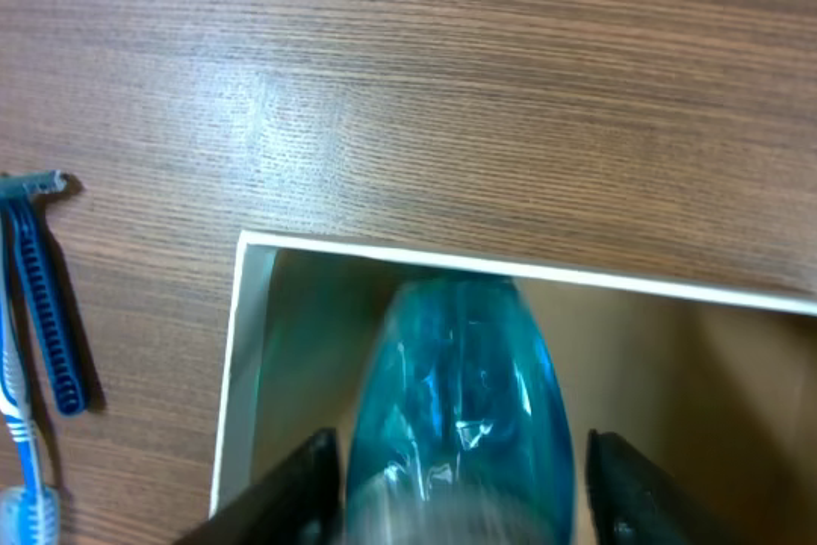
Relative to where the gripper currently aims, the toothbrush seen at (24, 512) lies 0.21 m to the left and 0.13 m down.
Along the gripper's pointing direction, the toothbrush seen at (24, 512) lies ahead of the fingertips by 0.09 m.
